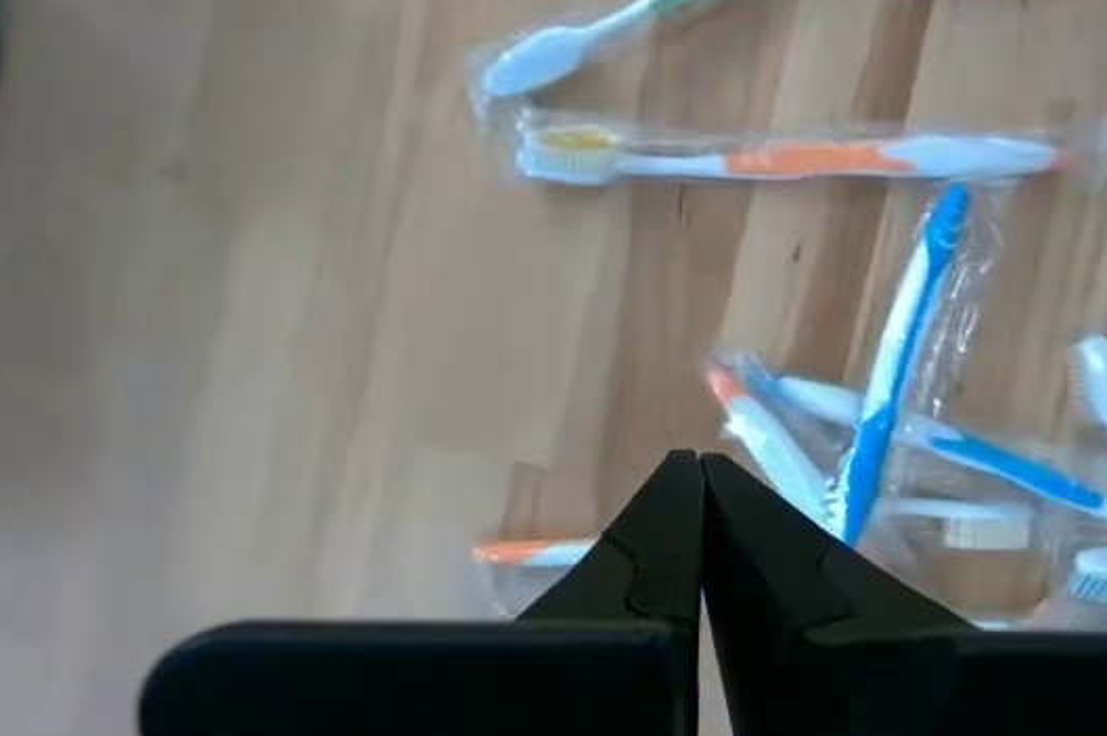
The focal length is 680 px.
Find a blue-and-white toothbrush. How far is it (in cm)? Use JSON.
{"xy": [932, 258], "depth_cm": 21.2}
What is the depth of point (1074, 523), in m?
0.217
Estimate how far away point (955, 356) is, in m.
0.224
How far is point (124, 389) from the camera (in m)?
0.209
